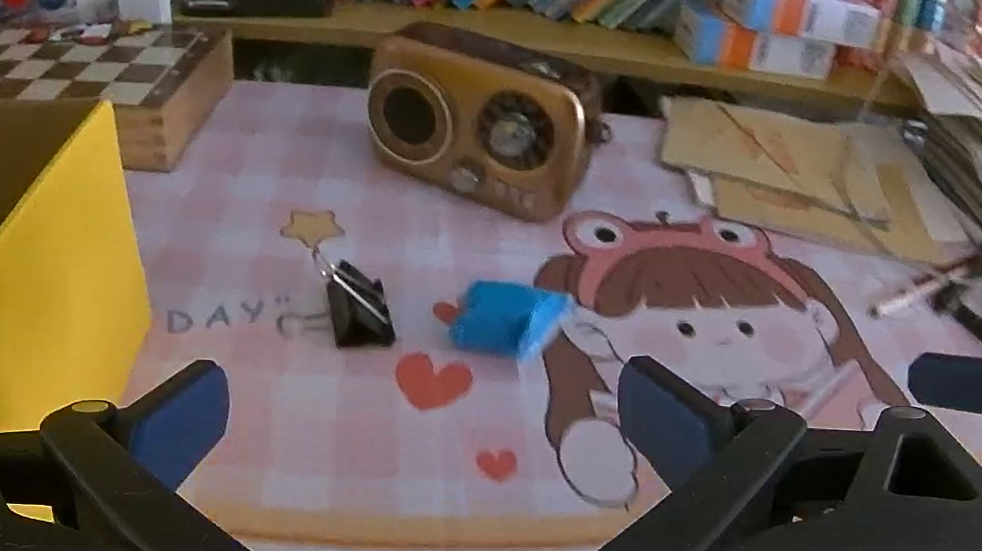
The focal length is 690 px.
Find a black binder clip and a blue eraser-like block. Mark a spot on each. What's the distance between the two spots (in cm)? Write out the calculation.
Black binder clip: pixel (359, 306), depth ≈ 31.3 cm
Blue eraser-like block: pixel (507, 316), depth ≈ 30.7 cm
Offset across the image ≈ 6.7 cm
Depth offset = 31.3 − 30.7 = 0.6 cm
Total distance = √(offset across the image² + depth offset²) = √(6.7² + 0.6²) = 6.7 cm
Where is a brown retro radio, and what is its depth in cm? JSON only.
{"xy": [479, 128], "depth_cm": 38.8}
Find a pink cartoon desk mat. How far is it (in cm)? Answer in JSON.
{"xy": [257, 451], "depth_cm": 26.0}
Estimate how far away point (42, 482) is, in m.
0.080
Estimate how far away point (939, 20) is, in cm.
52.9
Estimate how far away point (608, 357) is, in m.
0.319
